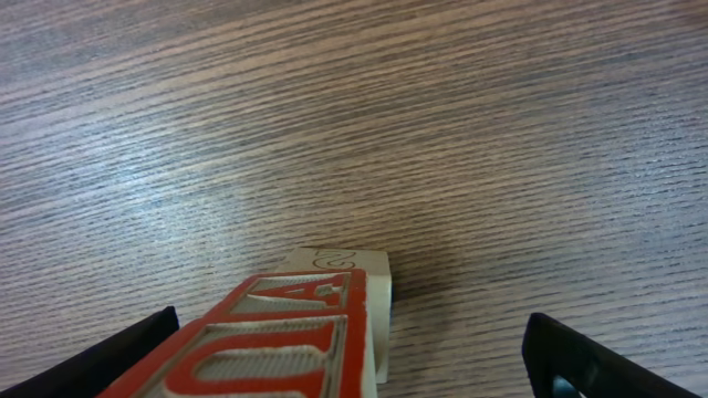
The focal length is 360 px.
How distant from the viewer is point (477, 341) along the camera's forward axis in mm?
121

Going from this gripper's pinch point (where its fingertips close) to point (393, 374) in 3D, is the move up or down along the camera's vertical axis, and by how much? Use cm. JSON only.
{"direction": "down", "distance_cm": 2.6}

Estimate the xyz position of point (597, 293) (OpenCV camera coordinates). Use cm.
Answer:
(8.2, 3.2, 11.8)

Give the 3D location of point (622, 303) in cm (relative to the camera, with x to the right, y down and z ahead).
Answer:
(9.0, 3.5, 11.7)

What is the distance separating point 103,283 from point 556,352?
0.14 meters

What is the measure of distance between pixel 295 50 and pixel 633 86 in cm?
10.9

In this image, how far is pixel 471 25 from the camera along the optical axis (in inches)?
4.51

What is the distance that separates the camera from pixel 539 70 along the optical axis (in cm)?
11.4

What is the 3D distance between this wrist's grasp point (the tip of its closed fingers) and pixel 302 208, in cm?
4.4

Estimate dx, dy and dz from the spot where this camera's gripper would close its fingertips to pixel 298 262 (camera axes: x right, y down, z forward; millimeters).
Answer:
(-16, -15, 14)

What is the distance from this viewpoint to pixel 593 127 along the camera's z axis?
0.11 metres

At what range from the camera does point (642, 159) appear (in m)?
0.11

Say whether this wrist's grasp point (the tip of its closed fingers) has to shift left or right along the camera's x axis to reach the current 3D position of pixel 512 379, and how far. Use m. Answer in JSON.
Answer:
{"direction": "right", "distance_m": 0.055}

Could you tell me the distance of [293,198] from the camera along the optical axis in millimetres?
122

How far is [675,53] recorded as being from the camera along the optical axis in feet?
0.37

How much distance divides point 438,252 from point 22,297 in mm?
151

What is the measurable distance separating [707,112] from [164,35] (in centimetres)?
17.8

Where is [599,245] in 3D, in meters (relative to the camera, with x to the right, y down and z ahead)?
(0.081, 0.016, 0.117)

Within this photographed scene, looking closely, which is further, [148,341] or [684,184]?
[684,184]

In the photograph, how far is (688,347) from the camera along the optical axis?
4.60 inches

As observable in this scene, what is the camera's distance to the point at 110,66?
0.12m

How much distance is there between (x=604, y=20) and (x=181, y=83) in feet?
0.46

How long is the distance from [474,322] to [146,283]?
0.12m

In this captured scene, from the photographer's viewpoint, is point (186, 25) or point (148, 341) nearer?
point (148, 341)

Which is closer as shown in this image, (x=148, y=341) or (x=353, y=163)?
(x=148, y=341)
